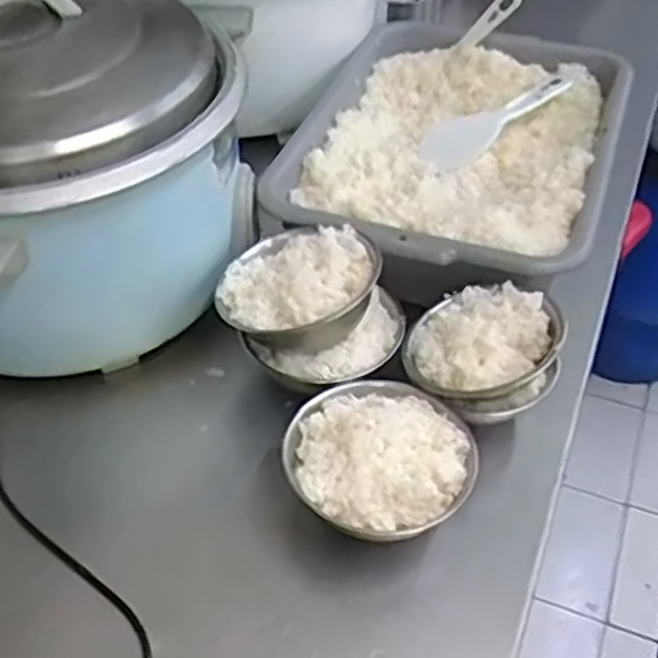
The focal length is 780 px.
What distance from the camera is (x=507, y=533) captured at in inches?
40.20

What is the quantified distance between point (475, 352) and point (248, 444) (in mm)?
255

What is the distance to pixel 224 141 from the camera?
81.8 cm

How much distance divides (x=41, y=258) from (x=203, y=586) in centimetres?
35.2

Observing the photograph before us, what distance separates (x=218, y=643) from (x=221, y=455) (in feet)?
0.685

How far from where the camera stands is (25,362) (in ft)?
2.749

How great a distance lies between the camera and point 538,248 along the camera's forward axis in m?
0.815

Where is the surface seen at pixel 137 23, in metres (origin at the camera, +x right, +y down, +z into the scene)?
(-0.187, -0.298, 0.780)

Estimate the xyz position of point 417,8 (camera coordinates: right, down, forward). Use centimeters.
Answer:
(15.7, -56.8, 142.7)

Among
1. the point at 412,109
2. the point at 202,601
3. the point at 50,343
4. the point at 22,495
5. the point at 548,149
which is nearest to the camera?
the point at 202,601

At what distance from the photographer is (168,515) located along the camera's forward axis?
2.447ft

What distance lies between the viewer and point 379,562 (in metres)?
0.714

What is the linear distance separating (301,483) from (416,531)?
0.357 feet

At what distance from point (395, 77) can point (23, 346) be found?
68.0cm

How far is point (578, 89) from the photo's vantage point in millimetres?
1084

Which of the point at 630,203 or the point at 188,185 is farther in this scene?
the point at 630,203

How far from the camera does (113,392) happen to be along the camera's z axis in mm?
870

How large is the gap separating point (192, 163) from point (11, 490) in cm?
37.2

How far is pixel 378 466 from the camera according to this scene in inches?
26.78

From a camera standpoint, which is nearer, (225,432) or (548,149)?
(225,432)

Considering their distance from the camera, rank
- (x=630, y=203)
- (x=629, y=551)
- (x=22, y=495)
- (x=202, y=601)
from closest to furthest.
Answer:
(x=202, y=601) → (x=22, y=495) → (x=630, y=203) → (x=629, y=551)

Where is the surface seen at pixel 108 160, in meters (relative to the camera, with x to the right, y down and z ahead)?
(-0.205, -0.156, 0.733)

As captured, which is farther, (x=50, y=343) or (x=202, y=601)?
(x=50, y=343)
